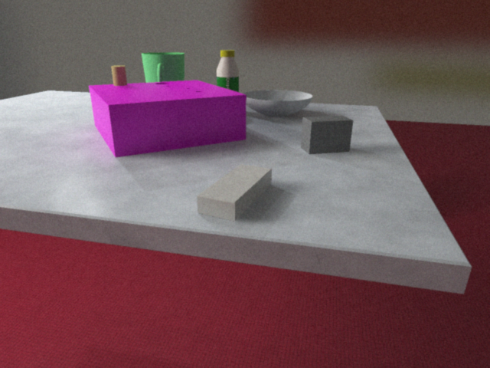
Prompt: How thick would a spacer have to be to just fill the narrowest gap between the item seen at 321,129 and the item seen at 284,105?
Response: About 7.0 inches.

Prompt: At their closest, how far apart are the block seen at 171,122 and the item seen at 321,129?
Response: About 3.8 inches.

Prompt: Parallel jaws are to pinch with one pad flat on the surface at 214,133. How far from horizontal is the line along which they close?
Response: About 0 degrees.

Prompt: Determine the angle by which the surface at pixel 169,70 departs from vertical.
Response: About 4 degrees.

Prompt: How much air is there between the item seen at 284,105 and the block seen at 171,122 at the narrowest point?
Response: About 3.2 inches.

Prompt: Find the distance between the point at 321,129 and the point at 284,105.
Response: About 8.4 inches.

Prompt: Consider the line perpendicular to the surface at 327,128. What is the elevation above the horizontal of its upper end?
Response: About 0 degrees.

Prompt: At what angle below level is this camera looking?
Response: About 23 degrees.

